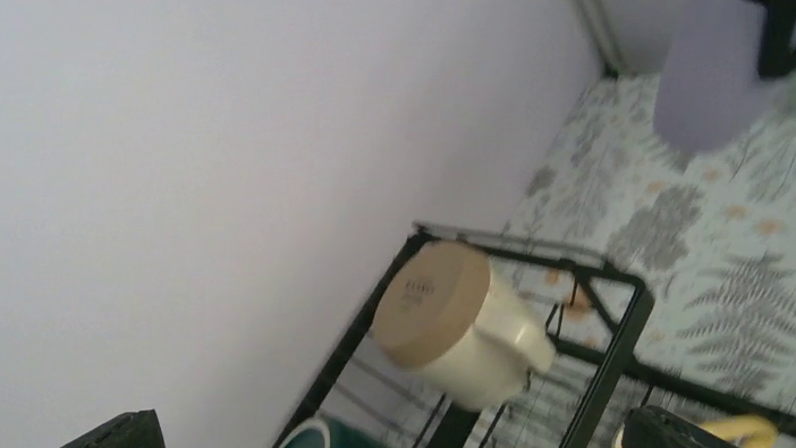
Question: Turning the picture a quarter turn clockwise, is the yellow mug at column 750, row 431 then above or below the cream-white mug at column 456, row 329?
Answer: below

Question: If this photo were turned upside down, would the yellow mug at column 750, row 431 show up to the left or right of the cream-white mug at column 456, row 329?
Answer: left

